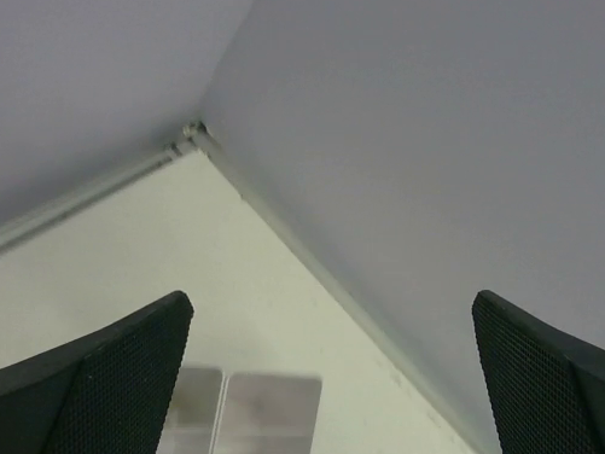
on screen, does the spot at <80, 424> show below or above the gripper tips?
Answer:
below
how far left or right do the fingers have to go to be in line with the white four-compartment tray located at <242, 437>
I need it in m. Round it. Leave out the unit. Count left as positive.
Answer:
+0.09
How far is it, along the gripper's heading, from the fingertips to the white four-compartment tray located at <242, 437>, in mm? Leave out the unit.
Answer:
70
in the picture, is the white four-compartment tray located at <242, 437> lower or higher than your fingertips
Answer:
lower
